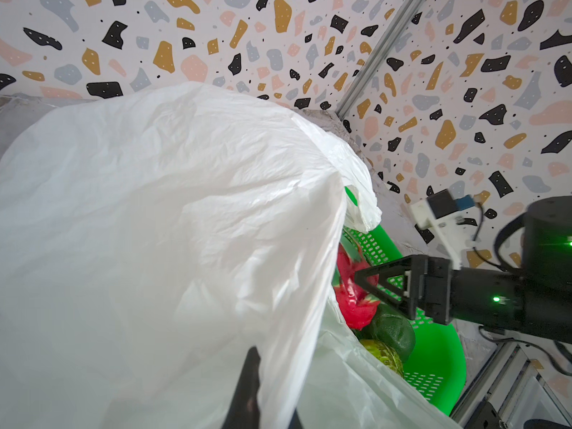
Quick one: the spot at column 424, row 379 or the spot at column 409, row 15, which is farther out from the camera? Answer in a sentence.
Out of the spot at column 409, row 15 and the spot at column 424, row 379, the one further from the camera is the spot at column 409, row 15.

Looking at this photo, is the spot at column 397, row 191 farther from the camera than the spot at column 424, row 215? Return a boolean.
true

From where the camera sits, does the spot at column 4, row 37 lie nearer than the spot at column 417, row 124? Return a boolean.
true

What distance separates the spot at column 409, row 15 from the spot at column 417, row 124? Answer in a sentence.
The distance from the spot at column 409, row 15 to the spot at column 417, row 124 is 24.7 cm.

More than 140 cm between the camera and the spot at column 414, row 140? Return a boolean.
false

